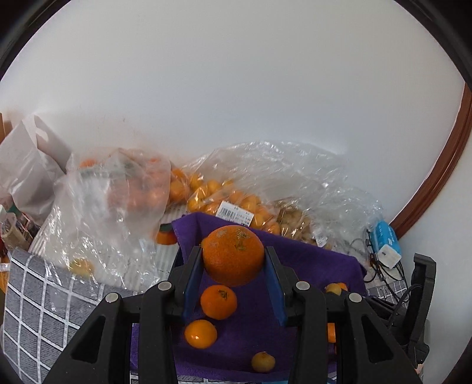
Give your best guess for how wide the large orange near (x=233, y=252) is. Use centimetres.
From the image, the width of the large orange near (x=233, y=252) is estimated at 3.8 cm.
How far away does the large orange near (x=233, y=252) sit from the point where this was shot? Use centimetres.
The large orange near (x=233, y=252) sits 10.3 cm from the camera.
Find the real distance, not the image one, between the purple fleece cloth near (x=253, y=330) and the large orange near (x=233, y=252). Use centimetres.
The distance from the purple fleece cloth near (x=253, y=330) to the large orange near (x=233, y=252) is 15.4 cm.
